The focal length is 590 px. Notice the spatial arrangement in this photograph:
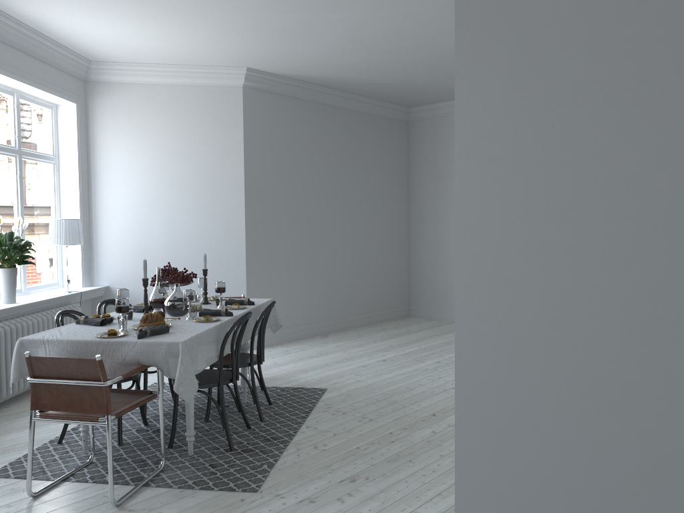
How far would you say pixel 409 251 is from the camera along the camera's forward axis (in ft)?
31.7

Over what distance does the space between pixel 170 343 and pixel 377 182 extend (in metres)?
6.01

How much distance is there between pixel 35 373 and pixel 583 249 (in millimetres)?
2980

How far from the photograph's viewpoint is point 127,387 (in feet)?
18.3

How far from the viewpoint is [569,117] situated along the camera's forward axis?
138cm

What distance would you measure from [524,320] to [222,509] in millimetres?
2321

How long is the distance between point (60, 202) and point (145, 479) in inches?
164

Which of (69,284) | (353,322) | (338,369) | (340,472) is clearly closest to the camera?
(340,472)

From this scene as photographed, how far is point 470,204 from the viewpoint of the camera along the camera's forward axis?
61.2 inches

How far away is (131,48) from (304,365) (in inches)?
148

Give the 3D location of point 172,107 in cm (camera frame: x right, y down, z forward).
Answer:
(-197, -173, 687)

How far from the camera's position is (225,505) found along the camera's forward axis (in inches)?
125

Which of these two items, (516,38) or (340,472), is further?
(340,472)

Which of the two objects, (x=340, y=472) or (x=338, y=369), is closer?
(x=340, y=472)

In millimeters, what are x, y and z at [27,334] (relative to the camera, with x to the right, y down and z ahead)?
(-2777, 688, 5234)

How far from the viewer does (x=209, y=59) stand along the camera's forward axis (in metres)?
6.52

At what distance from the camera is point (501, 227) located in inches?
59.1

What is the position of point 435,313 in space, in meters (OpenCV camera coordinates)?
(1.48, 0.90, 9.36)

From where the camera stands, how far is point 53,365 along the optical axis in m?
3.19

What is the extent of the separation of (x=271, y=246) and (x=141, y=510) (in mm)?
4530

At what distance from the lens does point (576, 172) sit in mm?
1370

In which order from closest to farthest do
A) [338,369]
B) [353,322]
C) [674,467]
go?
[674,467]
[338,369]
[353,322]

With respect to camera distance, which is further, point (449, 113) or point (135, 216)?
point (449, 113)
